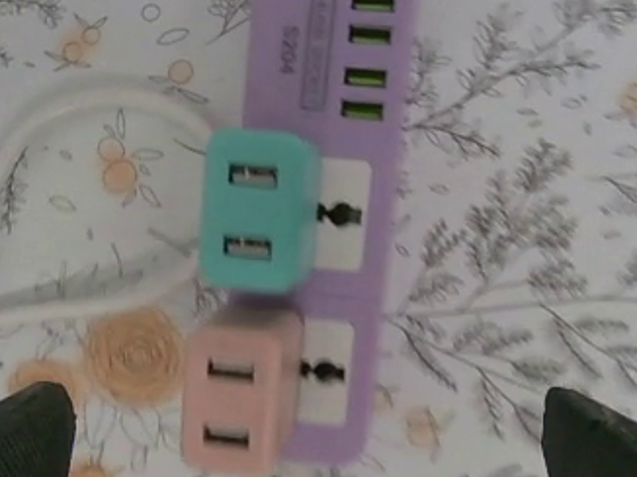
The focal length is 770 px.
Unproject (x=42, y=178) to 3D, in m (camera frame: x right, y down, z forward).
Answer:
(-0.102, -0.022, 0.281)

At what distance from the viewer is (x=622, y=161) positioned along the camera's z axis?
10.08 inches

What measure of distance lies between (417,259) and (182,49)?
0.359ft

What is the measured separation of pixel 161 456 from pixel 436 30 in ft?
0.593

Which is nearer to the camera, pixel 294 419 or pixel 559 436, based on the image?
pixel 559 436

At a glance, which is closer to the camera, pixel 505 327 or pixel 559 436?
pixel 559 436

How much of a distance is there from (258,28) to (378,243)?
0.245 ft

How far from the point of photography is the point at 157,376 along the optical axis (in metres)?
0.280

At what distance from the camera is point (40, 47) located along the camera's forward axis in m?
0.278

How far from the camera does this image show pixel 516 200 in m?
0.261

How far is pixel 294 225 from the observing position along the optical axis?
195 millimetres

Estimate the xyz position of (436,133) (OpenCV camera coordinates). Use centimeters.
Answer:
(4.0, -3.5, 26.3)

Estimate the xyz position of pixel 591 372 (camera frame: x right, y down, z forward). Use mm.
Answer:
(93, 46, 261)

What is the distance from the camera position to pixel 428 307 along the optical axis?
266 millimetres

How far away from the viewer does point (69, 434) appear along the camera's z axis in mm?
146

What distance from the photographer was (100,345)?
11.08 inches

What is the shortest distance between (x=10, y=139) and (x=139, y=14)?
2.50 inches

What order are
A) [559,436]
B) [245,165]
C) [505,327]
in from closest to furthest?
[559,436] → [245,165] → [505,327]

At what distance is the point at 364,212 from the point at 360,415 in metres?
0.064

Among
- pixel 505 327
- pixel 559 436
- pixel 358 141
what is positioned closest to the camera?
pixel 559 436

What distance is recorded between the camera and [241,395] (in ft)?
0.647

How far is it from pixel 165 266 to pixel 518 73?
0.139 meters

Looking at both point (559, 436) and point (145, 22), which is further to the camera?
point (145, 22)
